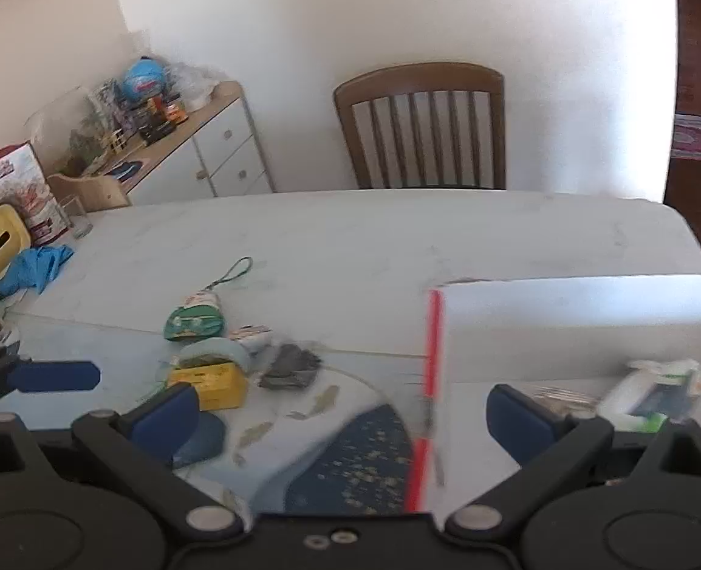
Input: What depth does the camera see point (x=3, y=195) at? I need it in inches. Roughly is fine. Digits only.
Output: 29
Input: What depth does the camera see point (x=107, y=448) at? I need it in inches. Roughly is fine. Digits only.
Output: 3
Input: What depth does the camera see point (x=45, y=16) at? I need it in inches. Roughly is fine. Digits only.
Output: 35
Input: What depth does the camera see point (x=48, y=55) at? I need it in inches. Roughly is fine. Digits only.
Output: 37
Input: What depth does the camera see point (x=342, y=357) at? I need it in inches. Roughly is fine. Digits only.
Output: 17
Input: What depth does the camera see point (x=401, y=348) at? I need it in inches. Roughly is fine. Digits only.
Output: 17
